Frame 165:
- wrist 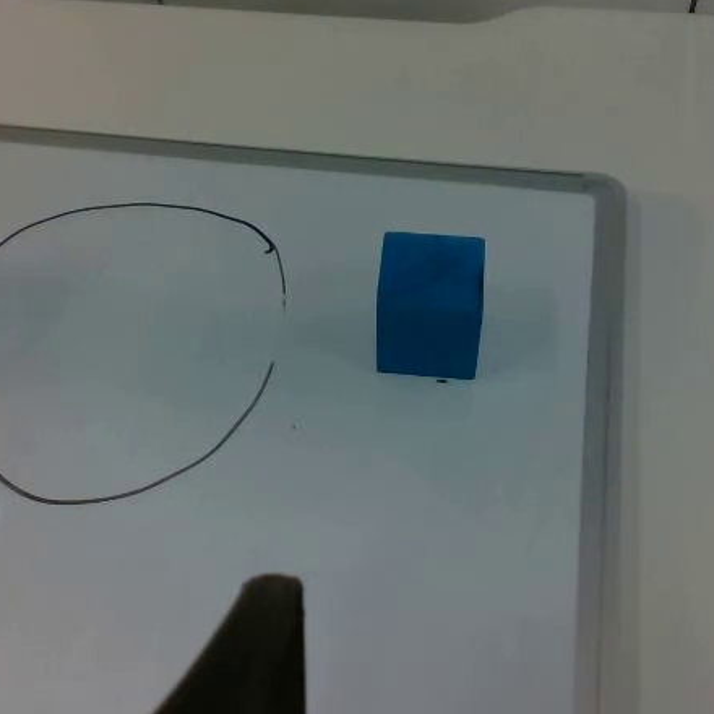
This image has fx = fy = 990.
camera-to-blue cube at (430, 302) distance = 0.44 meters
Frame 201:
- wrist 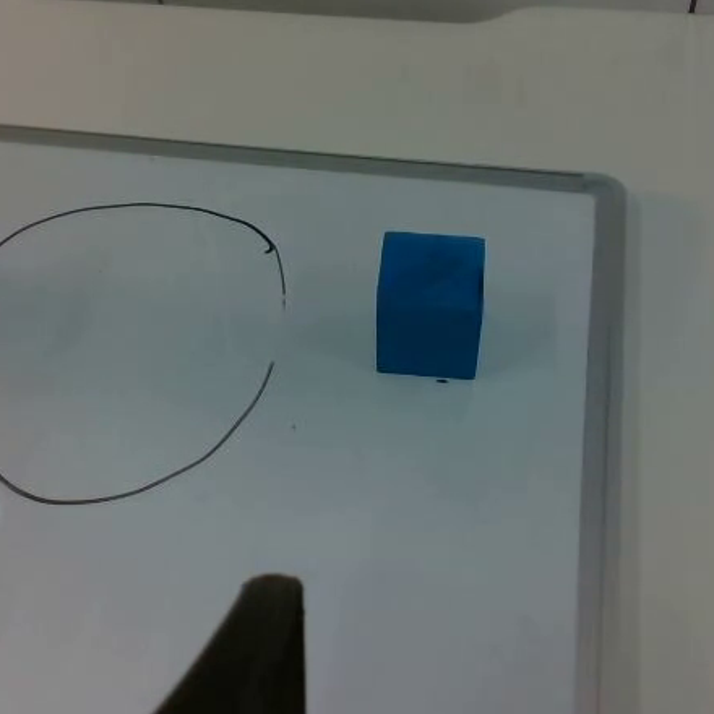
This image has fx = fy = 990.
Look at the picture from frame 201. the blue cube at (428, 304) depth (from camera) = 0.44 meters
